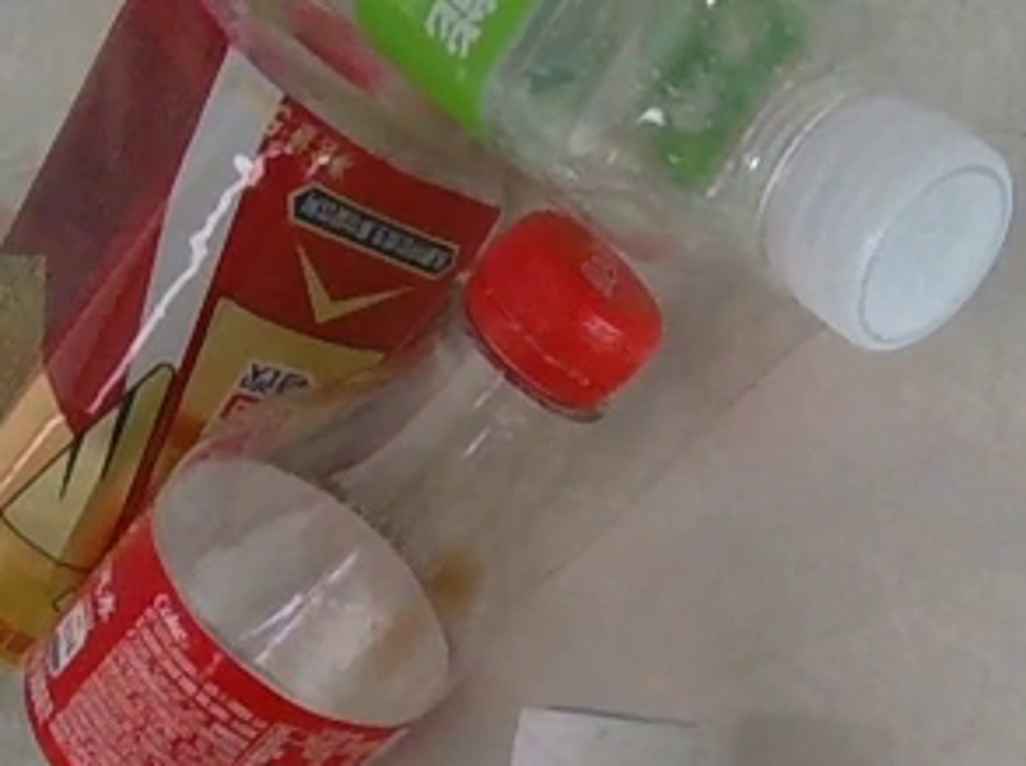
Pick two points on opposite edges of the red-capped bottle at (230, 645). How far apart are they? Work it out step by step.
Physical size ~ 5.6 cm
Opposite edges: (119, 544), (362, 765)
Size in the image = sqrt((362 - 119)**2 + (765 - 544)**2) = 328 px
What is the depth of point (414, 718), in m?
0.25
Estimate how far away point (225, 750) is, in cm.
23.1
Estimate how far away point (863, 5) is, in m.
0.23
